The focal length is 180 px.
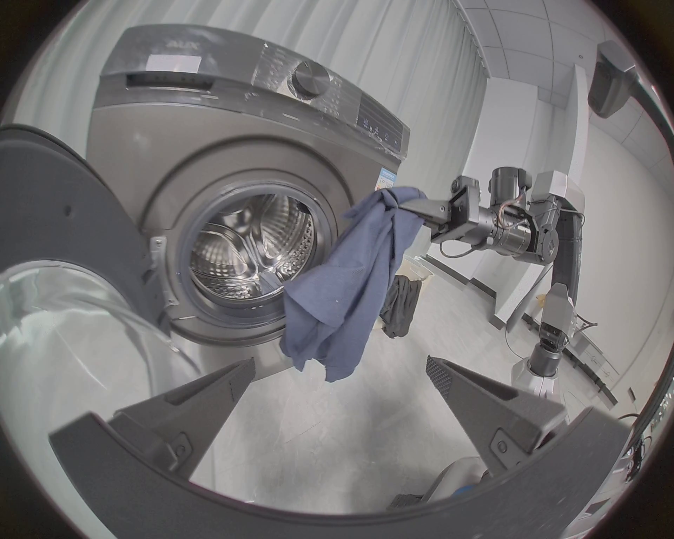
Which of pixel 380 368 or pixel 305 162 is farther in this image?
pixel 380 368

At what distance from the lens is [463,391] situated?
6.0 cm

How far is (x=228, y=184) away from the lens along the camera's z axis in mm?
228

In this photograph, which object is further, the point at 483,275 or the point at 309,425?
the point at 483,275

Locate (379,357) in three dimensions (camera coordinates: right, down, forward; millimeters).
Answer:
(200, 410, 790)

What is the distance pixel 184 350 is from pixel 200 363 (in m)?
0.068

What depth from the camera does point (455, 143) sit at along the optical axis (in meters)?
1.449

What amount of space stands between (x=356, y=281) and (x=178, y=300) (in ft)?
0.996

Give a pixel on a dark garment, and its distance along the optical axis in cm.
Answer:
(401, 306), 78.8 cm

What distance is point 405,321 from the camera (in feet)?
2.873

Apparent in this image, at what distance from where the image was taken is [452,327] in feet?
3.826

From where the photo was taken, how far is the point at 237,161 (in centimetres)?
21.7

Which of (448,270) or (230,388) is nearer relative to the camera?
(230,388)

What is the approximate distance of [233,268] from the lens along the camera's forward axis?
0.587 metres

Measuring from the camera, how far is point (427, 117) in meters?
1.033

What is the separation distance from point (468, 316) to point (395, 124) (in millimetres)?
1655

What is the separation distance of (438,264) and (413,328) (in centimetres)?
166.9

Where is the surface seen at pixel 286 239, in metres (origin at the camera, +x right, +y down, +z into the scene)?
(-0.191, -0.115, 0.671)
